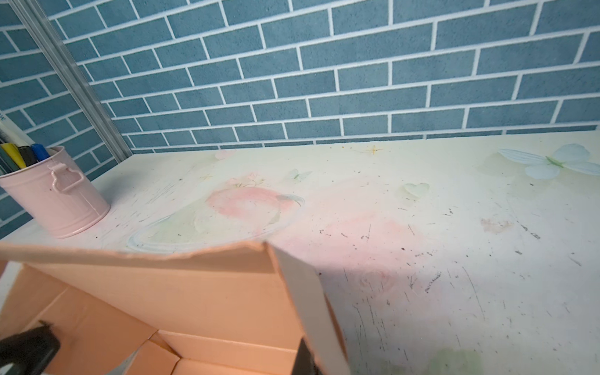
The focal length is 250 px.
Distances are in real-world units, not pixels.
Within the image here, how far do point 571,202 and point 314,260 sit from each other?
308 millimetres

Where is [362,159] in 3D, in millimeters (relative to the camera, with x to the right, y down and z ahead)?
(114, -45, 450)

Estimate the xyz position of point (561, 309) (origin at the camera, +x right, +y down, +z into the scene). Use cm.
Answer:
(21.6, 9.4, 18.9)

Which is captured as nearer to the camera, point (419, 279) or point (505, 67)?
point (419, 279)

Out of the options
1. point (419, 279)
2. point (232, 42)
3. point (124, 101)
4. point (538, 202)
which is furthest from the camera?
point (124, 101)

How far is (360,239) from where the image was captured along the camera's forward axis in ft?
0.97

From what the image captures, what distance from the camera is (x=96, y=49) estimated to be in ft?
2.01

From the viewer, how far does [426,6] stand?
0.38m

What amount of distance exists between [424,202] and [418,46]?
24.7 centimetres

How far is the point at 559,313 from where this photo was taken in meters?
0.19

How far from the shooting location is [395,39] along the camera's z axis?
414mm

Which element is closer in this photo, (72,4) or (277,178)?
(277,178)

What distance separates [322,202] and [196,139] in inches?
17.04

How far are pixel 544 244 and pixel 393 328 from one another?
0.18 meters

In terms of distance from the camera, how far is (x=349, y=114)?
1.640 feet

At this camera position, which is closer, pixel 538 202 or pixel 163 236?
pixel 538 202

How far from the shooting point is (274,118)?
556 mm

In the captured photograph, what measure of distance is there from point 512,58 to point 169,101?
68.0 cm

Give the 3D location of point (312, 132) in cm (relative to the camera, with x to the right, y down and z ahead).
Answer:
(3.0, -10.8, 54.5)

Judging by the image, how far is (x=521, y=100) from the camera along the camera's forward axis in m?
0.40

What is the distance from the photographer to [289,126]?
1.819ft

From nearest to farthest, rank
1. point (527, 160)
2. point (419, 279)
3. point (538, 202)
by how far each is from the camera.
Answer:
1. point (419, 279)
2. point (538, 202)
3. point (527, 160)

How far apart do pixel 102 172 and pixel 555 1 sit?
38.41 inches
